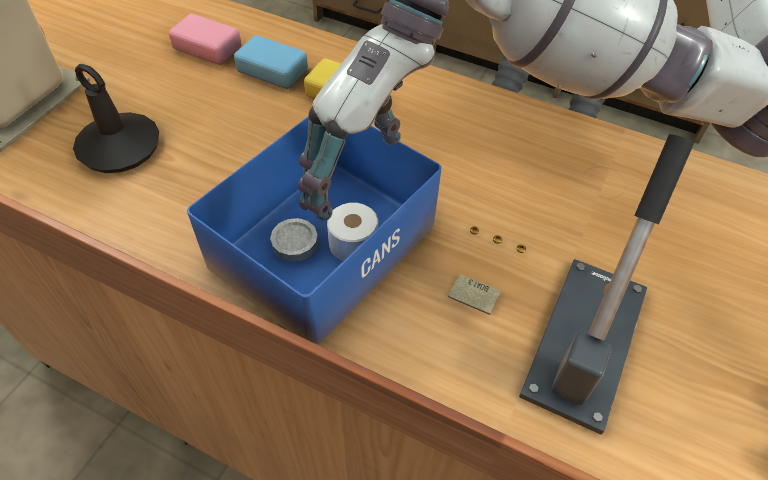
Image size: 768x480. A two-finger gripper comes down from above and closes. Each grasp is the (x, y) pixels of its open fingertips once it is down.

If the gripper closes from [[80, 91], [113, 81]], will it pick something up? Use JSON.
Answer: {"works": true}

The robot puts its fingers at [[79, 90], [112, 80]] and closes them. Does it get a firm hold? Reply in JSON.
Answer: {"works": true}

